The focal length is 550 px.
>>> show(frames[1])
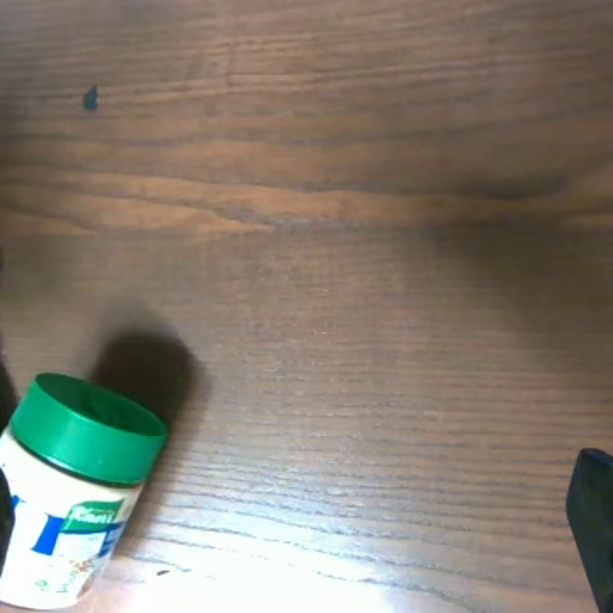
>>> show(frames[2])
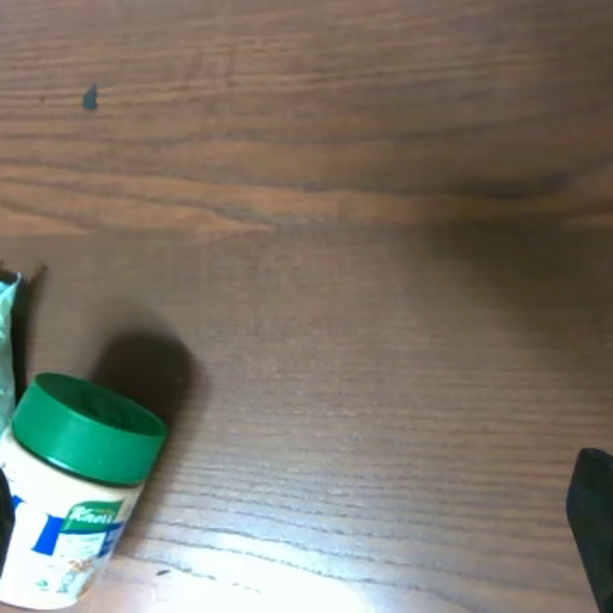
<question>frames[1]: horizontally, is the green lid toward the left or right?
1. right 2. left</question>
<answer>2</answer>
